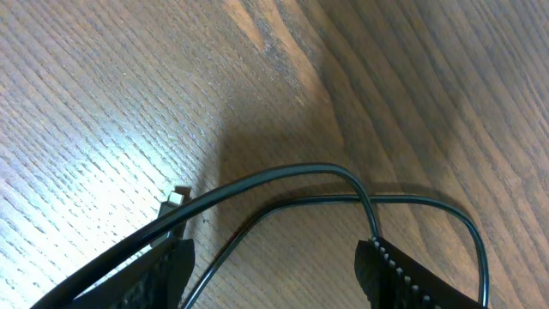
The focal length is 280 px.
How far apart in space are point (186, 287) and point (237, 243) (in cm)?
3.3

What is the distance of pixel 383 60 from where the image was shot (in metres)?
0.139

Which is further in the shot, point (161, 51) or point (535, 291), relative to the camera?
point (535, 291)

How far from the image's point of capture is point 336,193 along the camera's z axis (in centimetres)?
14.2

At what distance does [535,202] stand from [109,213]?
232mm

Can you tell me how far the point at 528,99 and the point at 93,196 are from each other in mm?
231

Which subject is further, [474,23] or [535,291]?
[535,291]

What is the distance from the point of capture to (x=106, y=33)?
0.384 feet

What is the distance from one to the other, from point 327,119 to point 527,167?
126mm

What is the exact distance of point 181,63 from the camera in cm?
12.3

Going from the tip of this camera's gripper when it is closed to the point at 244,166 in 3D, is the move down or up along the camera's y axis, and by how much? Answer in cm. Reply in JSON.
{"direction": "up", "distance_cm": 2.9}

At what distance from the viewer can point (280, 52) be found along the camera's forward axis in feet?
0.427

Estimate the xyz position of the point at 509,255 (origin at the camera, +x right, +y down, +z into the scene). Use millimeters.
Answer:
(139, 60, 165)

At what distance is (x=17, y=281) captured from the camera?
122mm

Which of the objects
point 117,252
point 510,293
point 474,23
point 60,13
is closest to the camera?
point 117,252

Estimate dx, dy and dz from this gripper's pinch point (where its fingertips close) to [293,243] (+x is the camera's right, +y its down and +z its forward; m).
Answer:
(0.009, 0.011, 0.046)

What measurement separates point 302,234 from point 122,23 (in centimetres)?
12.7

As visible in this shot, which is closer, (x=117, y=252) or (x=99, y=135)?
(x=117, y=252)

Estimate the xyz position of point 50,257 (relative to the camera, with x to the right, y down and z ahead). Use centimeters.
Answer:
(-10.1, 4.6, 12.3)

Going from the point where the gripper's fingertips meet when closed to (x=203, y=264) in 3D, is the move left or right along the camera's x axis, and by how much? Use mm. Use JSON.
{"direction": "left", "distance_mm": 35}

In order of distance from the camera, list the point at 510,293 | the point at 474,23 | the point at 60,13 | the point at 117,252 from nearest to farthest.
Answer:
the point at 117,252, the point at 60,13, the point at 474,23, the point at 510,293

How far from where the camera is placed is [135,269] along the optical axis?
0.069 m

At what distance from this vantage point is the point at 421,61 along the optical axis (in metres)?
0.142

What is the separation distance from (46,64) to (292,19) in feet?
0.351

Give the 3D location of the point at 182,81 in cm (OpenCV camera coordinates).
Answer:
(-4.2, -3.3, 12.4)

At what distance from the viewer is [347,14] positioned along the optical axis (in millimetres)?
134

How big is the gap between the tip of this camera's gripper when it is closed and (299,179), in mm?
49
